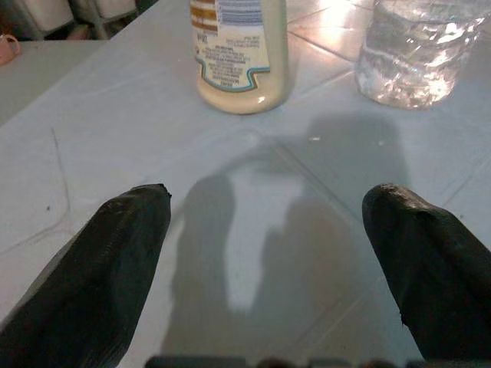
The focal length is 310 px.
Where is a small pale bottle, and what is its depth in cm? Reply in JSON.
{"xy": [241, 38], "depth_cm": 15.4}
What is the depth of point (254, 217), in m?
0.14
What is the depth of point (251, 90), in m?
0.17
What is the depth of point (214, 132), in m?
0.18
